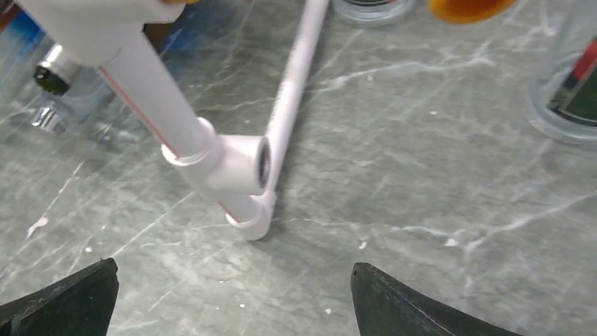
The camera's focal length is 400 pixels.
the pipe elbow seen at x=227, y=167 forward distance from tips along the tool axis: 10 cm.
